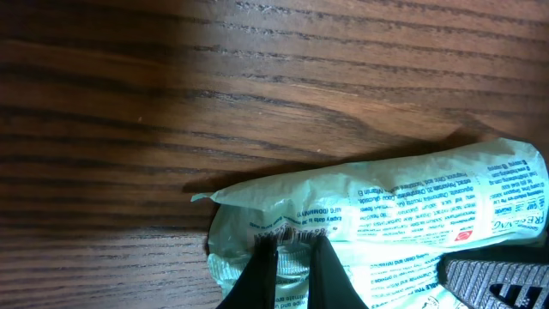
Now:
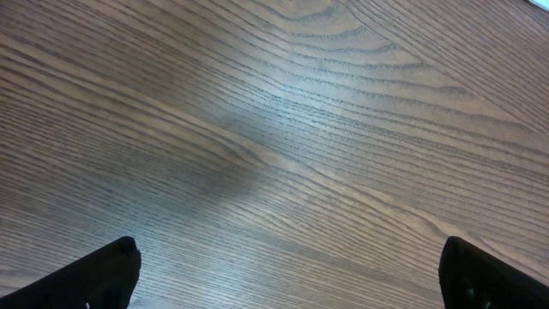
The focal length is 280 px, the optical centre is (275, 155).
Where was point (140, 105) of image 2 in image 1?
out of view
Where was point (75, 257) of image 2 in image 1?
out of view
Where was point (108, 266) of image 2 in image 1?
on the gripper
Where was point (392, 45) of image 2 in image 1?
out of view
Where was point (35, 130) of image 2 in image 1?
out of view
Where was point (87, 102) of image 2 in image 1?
out of view
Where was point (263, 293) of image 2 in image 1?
out of view
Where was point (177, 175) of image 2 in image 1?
out of view
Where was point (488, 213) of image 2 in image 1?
[496, 45]
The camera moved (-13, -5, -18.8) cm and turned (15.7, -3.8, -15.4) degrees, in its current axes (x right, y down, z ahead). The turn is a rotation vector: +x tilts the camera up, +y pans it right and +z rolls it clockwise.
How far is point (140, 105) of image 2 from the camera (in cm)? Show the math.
Same point in image 1: out of view, so can't triangulate
Estimated depth: about 20.6 cm
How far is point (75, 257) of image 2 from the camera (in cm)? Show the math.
Same point in image 1: out of view, so can't triangulate
Estimated depth: about 22.0 cm
